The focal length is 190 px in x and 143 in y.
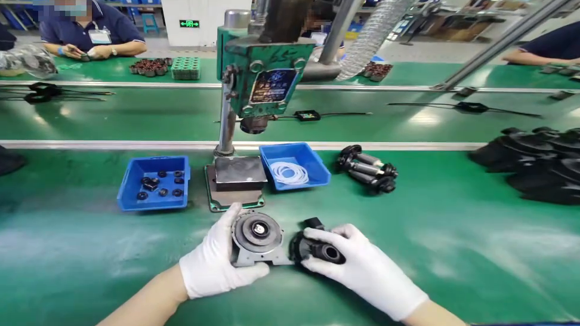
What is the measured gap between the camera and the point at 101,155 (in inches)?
13.38

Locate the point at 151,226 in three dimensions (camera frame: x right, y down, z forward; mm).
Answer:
(-244, 161, 302)

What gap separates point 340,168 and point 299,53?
1.377 ft

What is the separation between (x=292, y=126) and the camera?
718 mm

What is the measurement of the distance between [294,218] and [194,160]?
0.270 metres

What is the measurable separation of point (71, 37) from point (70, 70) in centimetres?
31.5

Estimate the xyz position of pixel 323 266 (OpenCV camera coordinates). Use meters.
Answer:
(0.039, 0.191, 0.329)

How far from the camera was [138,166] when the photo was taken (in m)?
0.324

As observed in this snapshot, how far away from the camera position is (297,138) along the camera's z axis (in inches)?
29.68

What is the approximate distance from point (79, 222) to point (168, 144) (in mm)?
288

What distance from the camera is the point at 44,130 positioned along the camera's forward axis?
0.405 m

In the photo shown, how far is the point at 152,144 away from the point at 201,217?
292 millimetres

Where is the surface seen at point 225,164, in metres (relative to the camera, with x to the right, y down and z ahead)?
(-0.120, 0.007, 0.349)

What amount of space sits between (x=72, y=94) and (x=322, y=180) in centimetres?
91.4

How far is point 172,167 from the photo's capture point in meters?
0.378

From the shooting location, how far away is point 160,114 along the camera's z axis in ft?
1.796

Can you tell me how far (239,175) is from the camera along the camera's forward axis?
34.1 cm

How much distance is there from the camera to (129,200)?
29.2 centimetres
